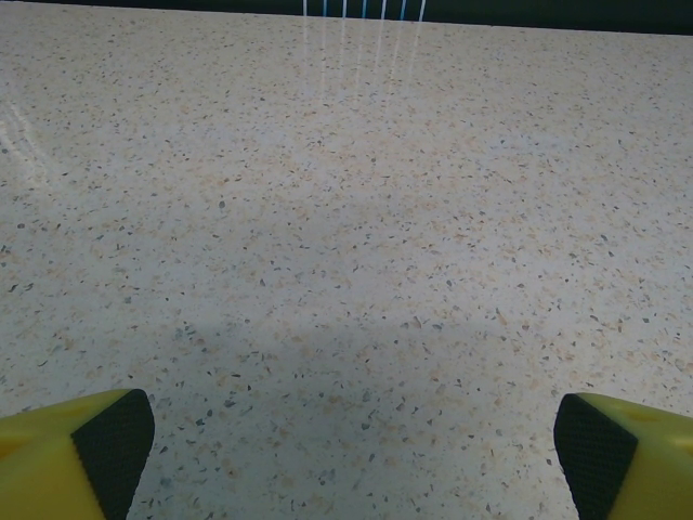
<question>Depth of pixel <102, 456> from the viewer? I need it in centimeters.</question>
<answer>8 cm</answer>
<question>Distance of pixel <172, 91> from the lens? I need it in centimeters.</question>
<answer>30 cm</answer>
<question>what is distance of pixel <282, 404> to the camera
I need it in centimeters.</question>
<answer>16 cm</answer>
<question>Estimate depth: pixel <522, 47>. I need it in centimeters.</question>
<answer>37 cm</answer>
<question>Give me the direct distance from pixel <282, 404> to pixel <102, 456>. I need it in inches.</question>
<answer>4 in</answer>
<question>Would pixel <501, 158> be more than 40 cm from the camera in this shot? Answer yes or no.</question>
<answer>no</answer>
